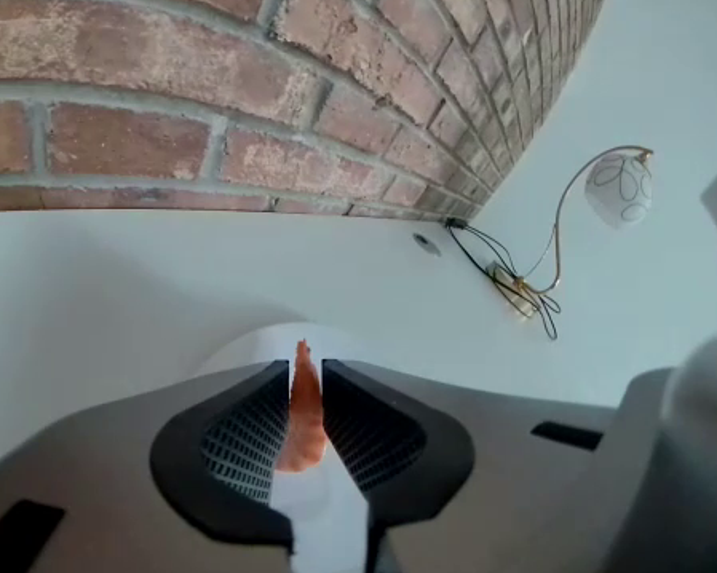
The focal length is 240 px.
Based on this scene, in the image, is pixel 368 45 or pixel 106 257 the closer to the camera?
pixel 106 257

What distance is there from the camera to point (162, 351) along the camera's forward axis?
9.6cm

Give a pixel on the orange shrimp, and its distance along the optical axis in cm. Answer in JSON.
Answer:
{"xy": [302, 420], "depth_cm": 10.9}

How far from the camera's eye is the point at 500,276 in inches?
19.85

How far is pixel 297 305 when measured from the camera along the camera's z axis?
17.2 cm

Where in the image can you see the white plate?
(246, 350)

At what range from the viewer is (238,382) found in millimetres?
81

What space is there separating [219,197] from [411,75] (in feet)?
0.734

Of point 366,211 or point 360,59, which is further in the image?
point 366,211

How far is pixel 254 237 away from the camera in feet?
0.610

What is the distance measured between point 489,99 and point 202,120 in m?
0.433

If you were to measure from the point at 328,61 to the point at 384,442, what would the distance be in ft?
0.742

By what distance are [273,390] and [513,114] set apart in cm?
65.1

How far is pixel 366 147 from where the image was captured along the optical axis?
0.772 ft

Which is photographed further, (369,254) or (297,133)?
(369,254)

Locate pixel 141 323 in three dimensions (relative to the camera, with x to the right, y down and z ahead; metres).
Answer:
(-0.110, 0.024, 0.095)

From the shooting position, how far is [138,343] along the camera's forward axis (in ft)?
0.293

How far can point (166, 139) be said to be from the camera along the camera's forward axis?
10.4 cm

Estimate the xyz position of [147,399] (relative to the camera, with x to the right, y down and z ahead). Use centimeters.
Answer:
(-6.3, 3.9, 5.6)
